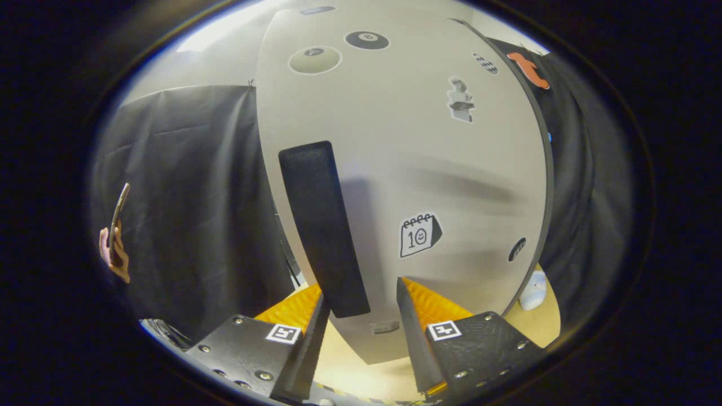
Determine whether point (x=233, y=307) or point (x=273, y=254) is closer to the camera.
point (x=233, y=307)

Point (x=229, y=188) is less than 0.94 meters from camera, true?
yes

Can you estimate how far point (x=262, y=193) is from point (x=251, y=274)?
around 0.465 meters

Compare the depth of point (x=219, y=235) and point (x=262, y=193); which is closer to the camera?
point (x=219, y=235)

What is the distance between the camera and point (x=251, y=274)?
around 0.693 meters

